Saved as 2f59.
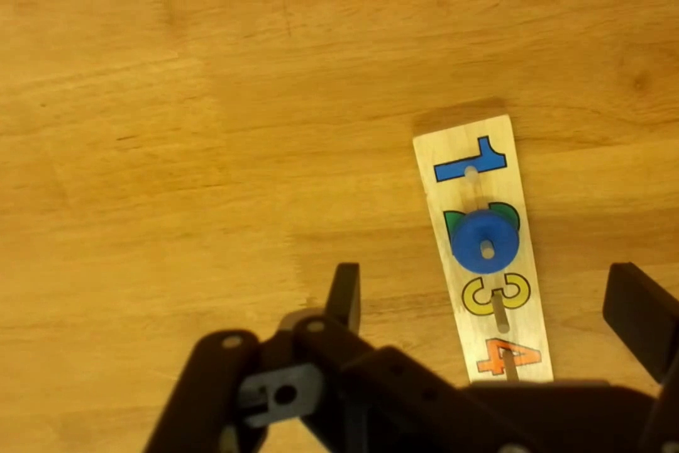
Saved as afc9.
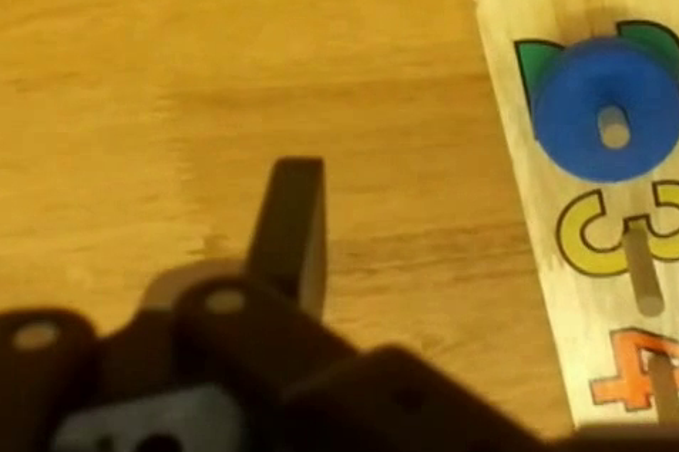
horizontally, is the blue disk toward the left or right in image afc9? right
